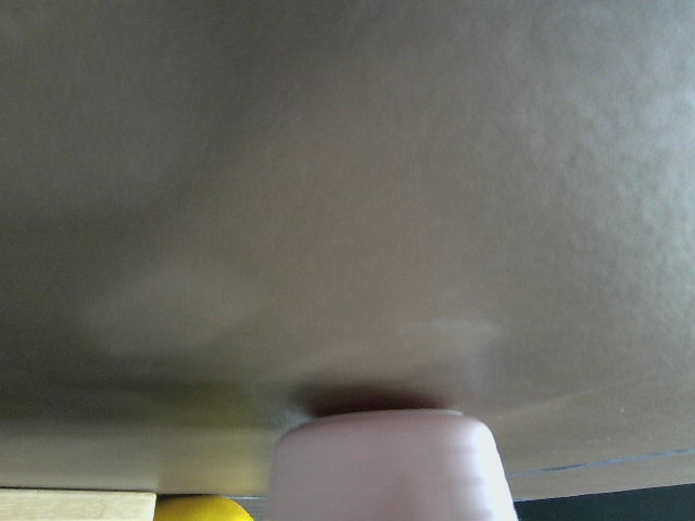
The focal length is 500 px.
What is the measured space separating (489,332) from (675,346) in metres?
0.043

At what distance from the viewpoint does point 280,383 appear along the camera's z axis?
0.106 m

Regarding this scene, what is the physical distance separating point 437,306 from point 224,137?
0.145 feet

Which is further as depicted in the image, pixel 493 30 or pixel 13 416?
pixel 13 416

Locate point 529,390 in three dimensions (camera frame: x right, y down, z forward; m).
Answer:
(0.045, 0.032, 0.124)

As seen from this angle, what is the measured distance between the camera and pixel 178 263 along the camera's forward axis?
5.9 cm

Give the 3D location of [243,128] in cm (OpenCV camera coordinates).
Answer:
(-0.8, -1.1, 4.1)

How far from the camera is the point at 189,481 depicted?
0.835 ft

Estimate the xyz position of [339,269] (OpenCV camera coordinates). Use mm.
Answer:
(-1, 1, 63)

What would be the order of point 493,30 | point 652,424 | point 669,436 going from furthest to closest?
point 669,436 > point 652,424 > point 493,30

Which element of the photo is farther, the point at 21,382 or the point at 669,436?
the point at 669,436

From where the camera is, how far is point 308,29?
3.3 cm

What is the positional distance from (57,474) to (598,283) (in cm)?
22.6

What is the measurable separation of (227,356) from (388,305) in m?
0.033

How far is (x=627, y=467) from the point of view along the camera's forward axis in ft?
1.066

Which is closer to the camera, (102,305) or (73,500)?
(102,305)

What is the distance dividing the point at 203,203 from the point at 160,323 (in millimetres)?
33

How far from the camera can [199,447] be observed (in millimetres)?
169

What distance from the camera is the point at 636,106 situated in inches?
1.61

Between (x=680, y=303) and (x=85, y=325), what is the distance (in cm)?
9.1

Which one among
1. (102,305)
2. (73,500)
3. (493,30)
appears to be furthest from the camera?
(73,500)

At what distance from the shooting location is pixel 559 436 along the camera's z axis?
0.193 meters

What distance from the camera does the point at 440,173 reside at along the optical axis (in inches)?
1.85
